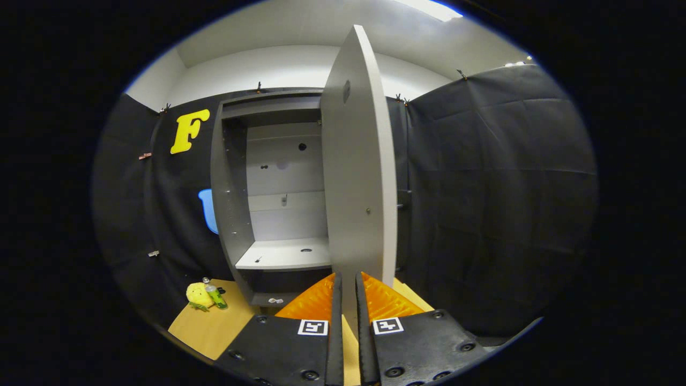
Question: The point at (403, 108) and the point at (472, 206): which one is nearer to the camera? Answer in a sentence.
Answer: The point at (472, 206) is nearer.

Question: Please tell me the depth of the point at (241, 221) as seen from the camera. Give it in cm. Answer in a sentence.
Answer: Its depth is about 58.5 cm.

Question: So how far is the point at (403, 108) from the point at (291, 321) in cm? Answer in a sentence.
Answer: They're about 119.9 cm apart.

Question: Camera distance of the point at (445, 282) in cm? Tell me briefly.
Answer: Estimated at 77.4 cm.

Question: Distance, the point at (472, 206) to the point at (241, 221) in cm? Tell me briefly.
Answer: Just about 98.6 cm.

